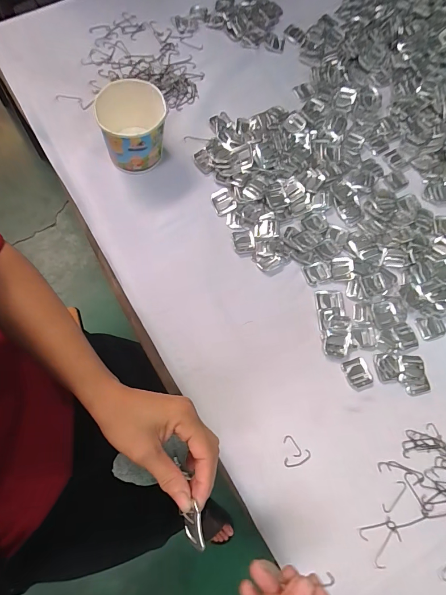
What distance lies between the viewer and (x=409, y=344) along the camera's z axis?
17.21 inches

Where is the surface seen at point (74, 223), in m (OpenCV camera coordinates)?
(-0.644, -0.309, 1.327)

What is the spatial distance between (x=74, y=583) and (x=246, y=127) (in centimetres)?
136.1

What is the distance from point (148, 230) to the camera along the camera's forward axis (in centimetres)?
44.8

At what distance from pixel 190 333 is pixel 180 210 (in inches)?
7.25

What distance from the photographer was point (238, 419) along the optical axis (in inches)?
14.80

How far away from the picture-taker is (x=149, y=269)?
42.8 centimetres

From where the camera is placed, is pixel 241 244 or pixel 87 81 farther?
pixel 87 81

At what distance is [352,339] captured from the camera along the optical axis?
1.398 ft

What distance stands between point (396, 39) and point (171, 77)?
398 mm

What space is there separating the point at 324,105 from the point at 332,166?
11.9 cm

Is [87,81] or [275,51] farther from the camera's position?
[275,51]

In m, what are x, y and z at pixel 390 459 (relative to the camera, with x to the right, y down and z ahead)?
(0.194, 0.193, 0.383)

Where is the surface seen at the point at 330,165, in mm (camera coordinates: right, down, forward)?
(155, -192, 525)

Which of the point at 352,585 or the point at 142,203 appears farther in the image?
the point at 142,203

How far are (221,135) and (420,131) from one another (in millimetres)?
321

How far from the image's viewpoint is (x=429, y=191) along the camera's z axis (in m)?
0.538

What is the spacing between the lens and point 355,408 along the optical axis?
1.312ft

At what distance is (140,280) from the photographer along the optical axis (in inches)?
16.59

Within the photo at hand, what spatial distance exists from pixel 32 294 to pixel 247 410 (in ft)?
0.898

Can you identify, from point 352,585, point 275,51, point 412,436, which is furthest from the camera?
point 275,51

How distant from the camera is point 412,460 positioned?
1.264 feet

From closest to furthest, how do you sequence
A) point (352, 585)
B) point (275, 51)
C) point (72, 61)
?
point (352, 585) → point (72, 61) → point (275, 51)
